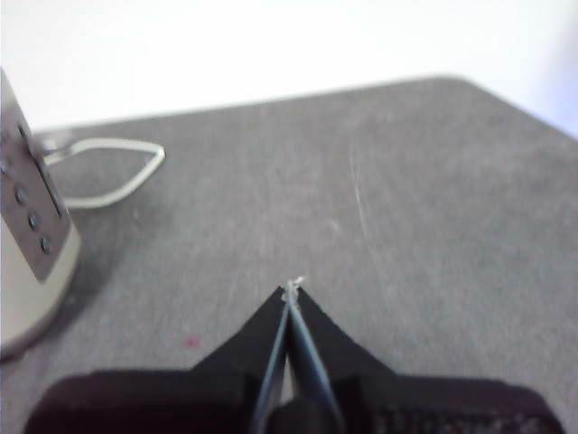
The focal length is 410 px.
Teleop check — nudging the hand 200 millimeters forward, would it still be short of the button at x=32, y=216? nope
gripper to the button at x=32, y=216: go left or go right? left
